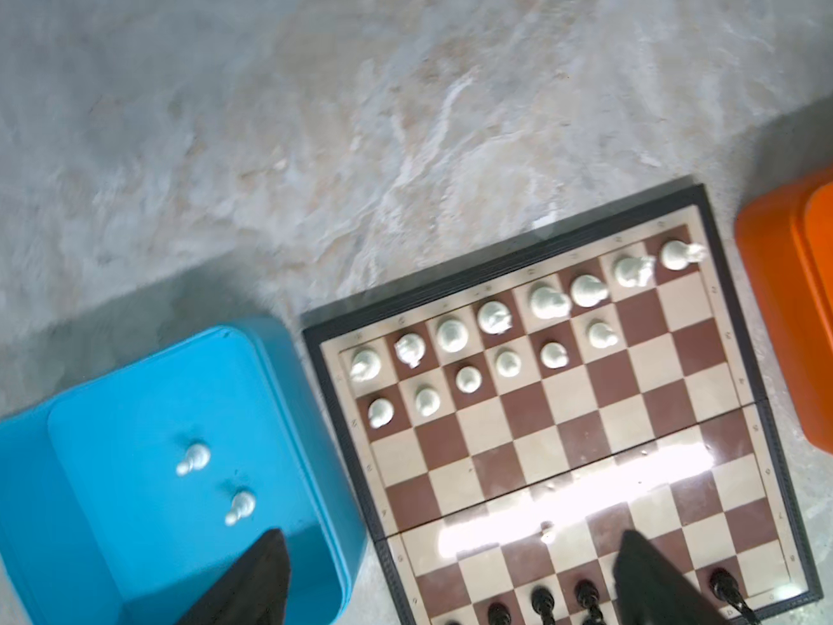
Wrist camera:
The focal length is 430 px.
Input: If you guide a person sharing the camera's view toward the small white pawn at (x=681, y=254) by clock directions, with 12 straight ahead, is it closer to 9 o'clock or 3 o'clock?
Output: 3 o'clock
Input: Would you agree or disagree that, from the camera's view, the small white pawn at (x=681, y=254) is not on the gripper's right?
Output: disagree
